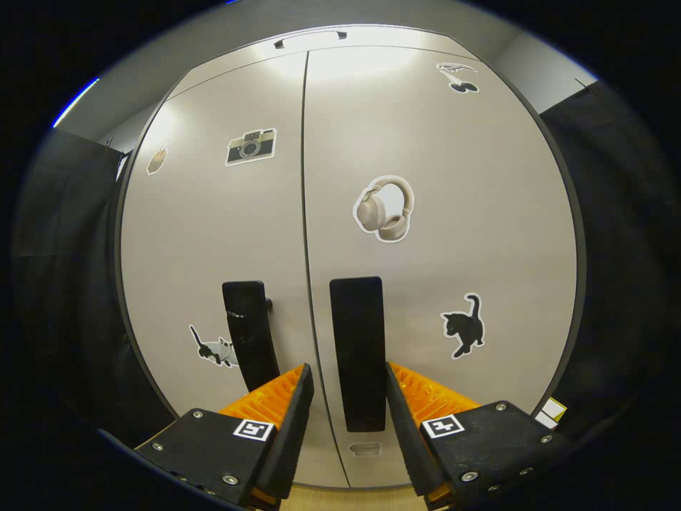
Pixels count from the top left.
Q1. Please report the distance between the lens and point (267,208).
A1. 17.3 centimetres

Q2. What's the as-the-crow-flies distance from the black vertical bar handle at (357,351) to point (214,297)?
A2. 13.4 centimetres

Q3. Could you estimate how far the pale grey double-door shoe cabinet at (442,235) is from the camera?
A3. 15.8 centimetres

